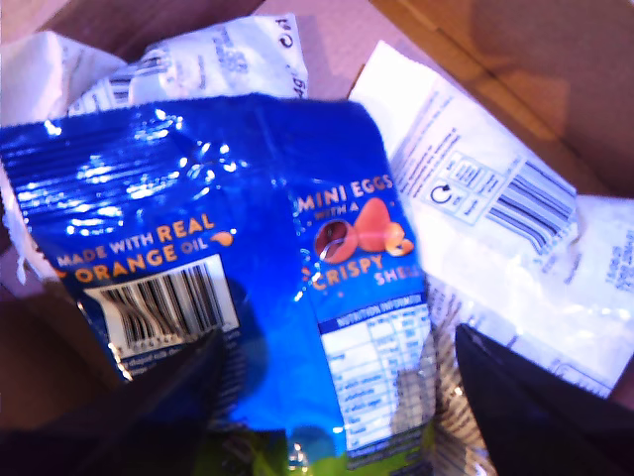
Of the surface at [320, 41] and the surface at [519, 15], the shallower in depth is the surface at [519, 15].
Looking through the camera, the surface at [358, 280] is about thirteen centimetres away.
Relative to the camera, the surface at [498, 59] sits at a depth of seventeen centimetres.
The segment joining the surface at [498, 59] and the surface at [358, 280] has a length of eleven centimetres.
